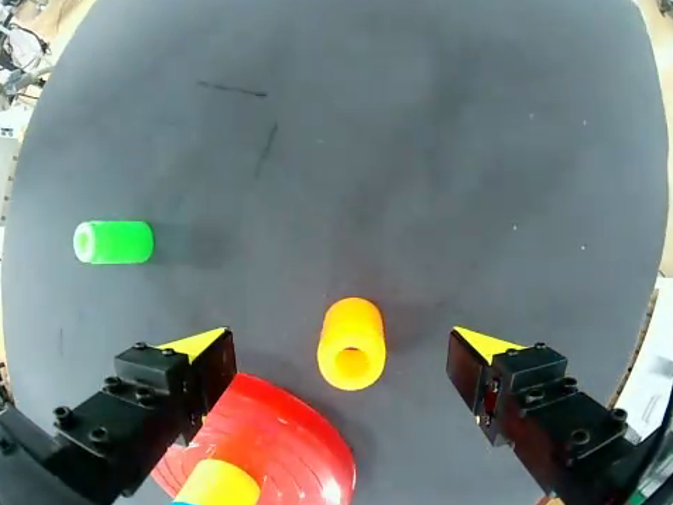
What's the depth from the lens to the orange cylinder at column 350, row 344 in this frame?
About 11.5cm from the camera.
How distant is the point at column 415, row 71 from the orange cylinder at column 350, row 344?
That's roughly 15.9cm.
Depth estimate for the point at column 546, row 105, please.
It's 14.6cm away.
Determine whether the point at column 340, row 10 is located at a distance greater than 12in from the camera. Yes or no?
No
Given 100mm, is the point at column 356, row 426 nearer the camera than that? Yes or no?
No
